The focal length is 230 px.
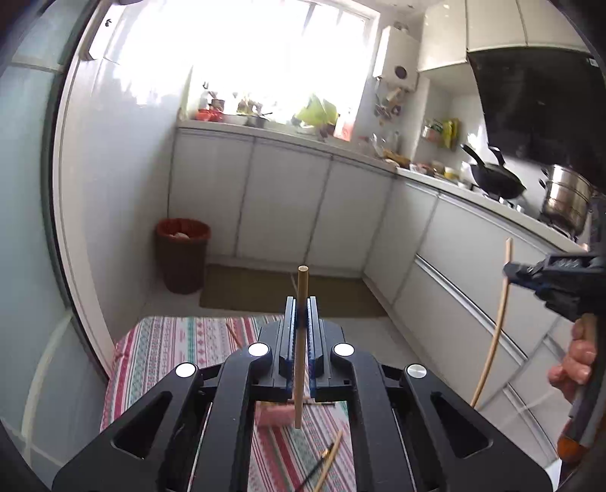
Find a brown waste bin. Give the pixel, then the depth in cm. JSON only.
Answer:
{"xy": [181, 257], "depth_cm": 90.2}

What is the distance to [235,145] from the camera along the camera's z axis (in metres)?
1.005

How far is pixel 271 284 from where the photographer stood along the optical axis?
1260 millimetres

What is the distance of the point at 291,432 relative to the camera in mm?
341

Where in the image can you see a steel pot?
(566, 198)

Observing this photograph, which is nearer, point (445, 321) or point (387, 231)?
point (445, 321)

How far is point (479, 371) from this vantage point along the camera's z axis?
564mm

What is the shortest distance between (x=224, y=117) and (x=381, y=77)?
118.1 cm

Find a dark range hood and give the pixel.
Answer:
(538, 105)

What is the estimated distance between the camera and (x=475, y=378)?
56.7cm

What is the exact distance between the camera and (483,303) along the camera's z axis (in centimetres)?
62.7

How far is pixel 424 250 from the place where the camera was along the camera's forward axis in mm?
978

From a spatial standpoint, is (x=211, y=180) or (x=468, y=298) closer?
(x=468, y=298)

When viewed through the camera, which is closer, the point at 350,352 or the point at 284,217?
the point at 350,352

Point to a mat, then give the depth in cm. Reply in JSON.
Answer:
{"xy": [280, 291], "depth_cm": 122.6}

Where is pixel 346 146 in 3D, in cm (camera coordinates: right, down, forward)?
(32.5, -75.6, 161.3)

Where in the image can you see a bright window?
(272, 49)

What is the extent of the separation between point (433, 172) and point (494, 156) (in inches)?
18.16

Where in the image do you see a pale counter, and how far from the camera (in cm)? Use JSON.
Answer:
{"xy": [416, 174], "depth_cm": 102.8}

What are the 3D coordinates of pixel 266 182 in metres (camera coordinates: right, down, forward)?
(-0.180, -0.319, 1.120)

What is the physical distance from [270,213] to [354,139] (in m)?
0.957

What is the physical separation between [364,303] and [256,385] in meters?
1.303

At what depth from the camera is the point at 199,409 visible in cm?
5.8
